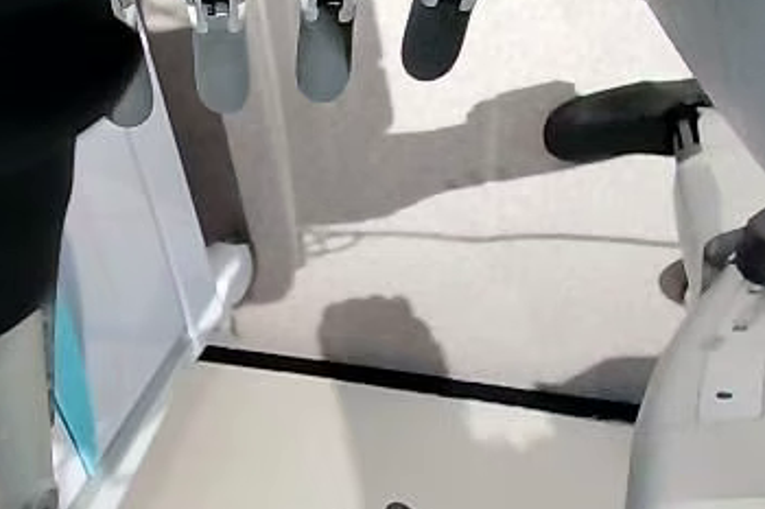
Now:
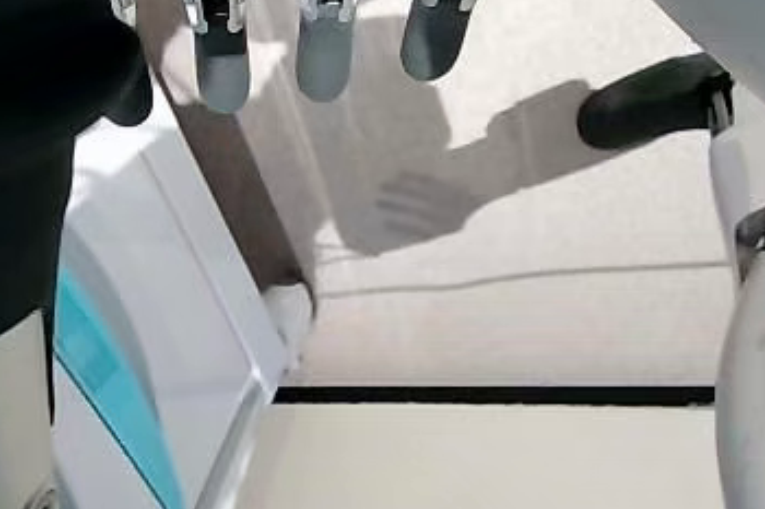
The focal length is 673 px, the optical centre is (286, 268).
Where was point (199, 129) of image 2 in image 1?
[167, 67]
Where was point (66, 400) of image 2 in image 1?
out of view
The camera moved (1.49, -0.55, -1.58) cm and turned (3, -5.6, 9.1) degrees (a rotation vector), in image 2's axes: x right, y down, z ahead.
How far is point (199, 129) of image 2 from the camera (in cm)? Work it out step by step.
Same point in image 1: (167, 67)
Lens distortion: small
Without the rotation = (167, 67) rotated by (-3, 5.6, -9.1) degrees = (208, 123)
Parallax in x = 208 − 199 = 9 px, too small to triangulate
Depth by eye ≈ 88.1 cm
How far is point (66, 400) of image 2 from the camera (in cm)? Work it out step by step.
Same point in image 1: out of view, so can't triangulate
Depth by eye ≈ 51.9 cm
